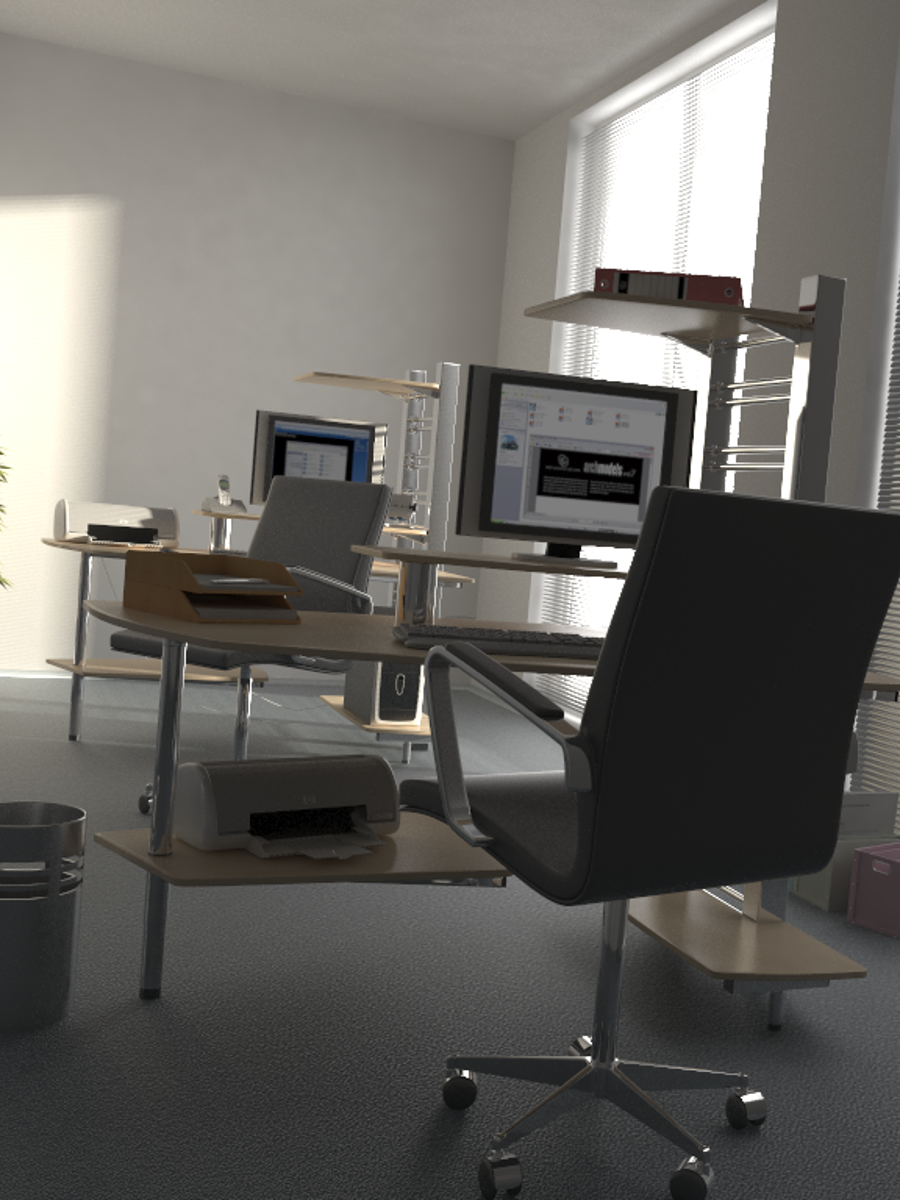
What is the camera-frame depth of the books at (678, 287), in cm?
315.7
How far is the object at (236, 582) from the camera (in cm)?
273.7
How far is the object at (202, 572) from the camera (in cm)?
280.8
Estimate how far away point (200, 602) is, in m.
2.781
